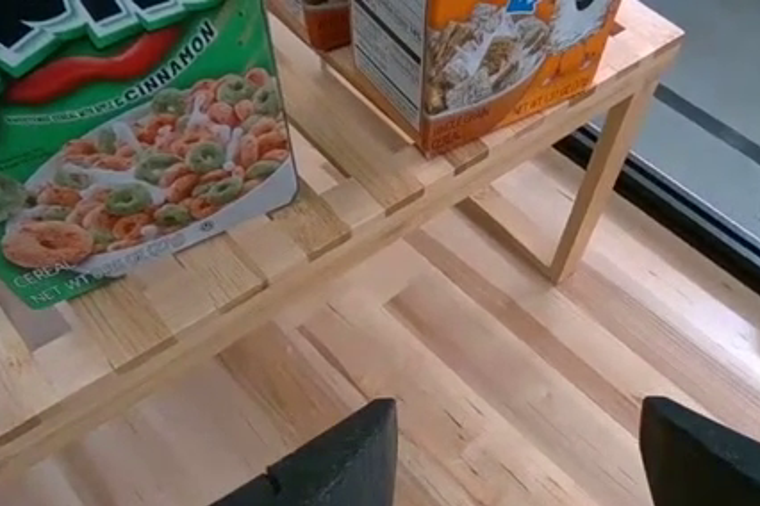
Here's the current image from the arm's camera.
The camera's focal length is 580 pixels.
**Question:** the orange box at [479, 56] less than 0.2 m from the end effector fingertips
Return a boolean.
**Answer:** true

**Question:** Is the green box at [77, 143] located at the right of the gripper, in this picture? Return a boolean.
**Answer:** false

**Question:** Find the depth of the green box at [77, 143].
**Answer:** around 0.113 m

